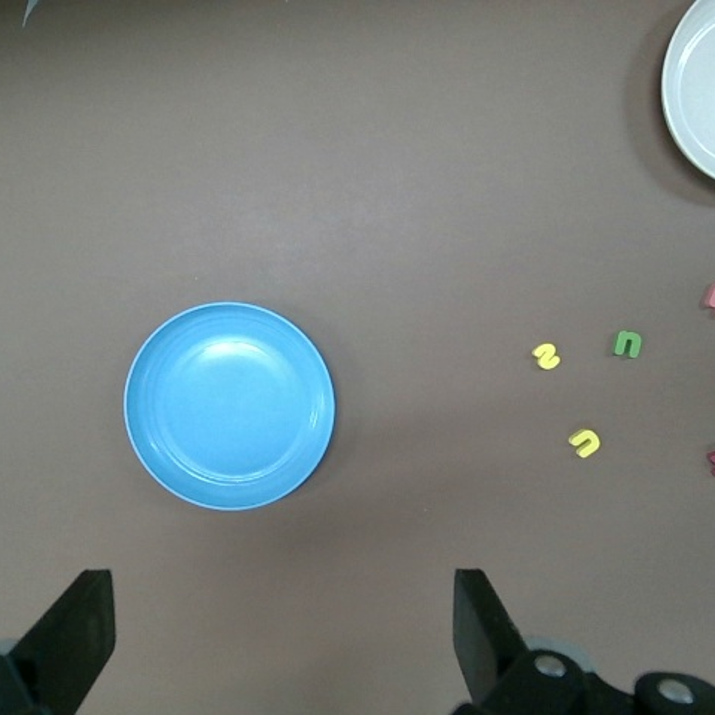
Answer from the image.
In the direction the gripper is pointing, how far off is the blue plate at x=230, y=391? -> about 398 mm
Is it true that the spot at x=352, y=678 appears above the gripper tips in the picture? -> no
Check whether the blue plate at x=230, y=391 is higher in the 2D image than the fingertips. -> yes
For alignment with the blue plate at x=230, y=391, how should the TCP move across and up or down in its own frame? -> 79 mm left and 1 mm up
